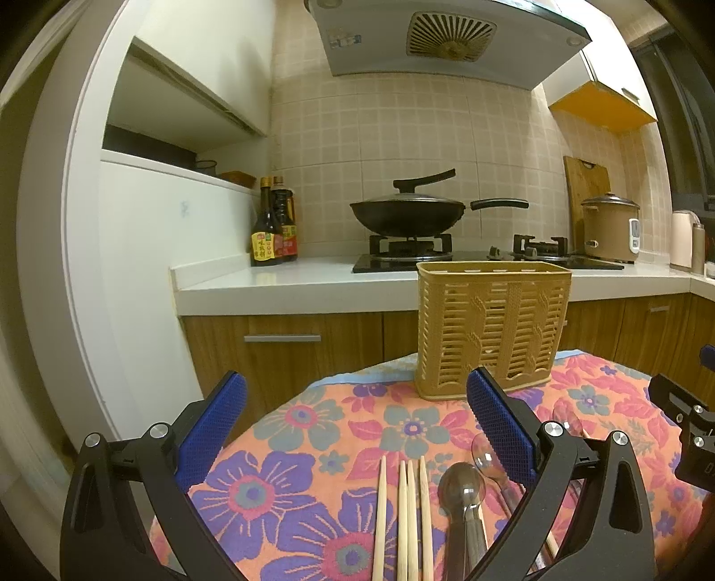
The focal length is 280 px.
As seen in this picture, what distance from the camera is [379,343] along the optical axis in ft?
1.525

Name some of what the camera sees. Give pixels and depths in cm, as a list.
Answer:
- metal spoon (462, 490): 15.8 cm
- tan slotted utensil basket (491, 326): 26.1 cm

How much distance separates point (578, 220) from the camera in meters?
0.872

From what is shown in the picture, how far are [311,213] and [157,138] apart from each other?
2.202 feet

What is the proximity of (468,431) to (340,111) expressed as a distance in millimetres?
1086

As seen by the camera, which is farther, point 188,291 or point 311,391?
point 188,291

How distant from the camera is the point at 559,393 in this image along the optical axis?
255 millimetres

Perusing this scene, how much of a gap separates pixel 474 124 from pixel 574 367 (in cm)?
98.1

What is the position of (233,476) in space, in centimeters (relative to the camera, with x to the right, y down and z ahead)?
(-10.5, 15.3, 18.0)

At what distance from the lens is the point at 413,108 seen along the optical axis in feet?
2.852

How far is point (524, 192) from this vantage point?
2.993 feet

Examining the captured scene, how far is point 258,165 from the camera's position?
0.927 meters

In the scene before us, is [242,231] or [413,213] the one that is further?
[242,231]

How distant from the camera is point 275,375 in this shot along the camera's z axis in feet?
1.618

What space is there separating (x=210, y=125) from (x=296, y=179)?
1.294ft

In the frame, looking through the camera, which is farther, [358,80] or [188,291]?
[358,80]

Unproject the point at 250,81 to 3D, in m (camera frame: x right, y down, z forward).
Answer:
(-0.370, -0.750, 0.683)

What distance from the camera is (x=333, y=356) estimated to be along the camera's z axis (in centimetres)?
47.5
